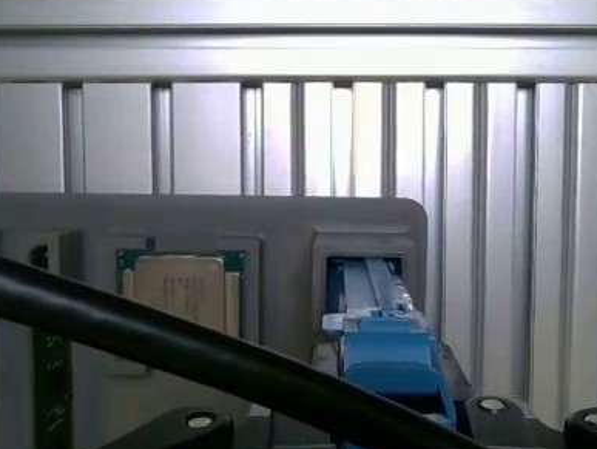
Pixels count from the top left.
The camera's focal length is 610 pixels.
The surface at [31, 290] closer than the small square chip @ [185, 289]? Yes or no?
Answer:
yes
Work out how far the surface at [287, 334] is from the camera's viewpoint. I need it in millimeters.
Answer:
260mm
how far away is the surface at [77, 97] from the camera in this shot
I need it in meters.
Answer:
0.273m
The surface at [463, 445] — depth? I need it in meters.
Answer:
0.082m
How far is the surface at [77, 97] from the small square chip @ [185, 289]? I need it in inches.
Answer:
3.9in
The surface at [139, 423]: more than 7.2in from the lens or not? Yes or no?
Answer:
yes
